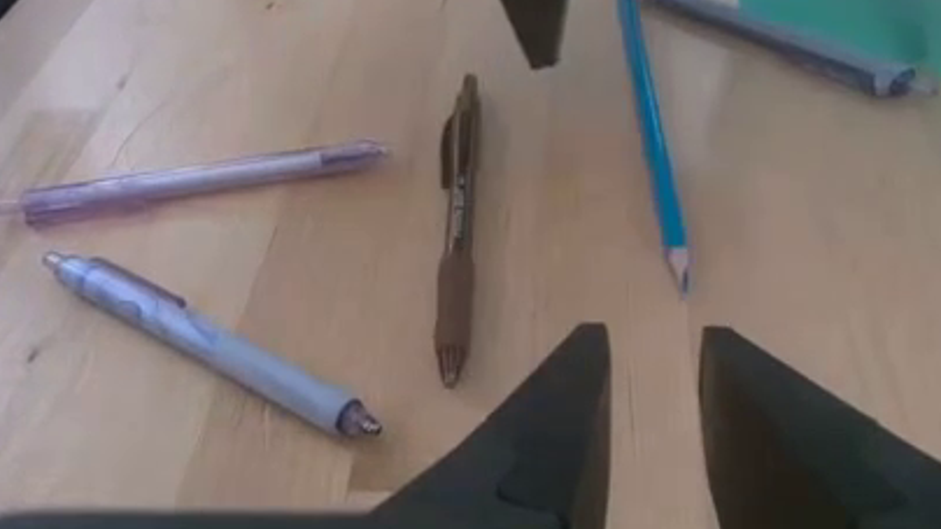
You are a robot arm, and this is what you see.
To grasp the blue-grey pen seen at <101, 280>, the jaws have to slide left.
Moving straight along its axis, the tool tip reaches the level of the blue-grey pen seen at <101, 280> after 13.0 cm.
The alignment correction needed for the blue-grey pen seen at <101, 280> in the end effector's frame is 16.8 cm to the left and 3.9 cm down.
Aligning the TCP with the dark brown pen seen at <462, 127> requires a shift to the left.
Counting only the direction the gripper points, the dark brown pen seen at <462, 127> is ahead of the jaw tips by 19.3 cm.
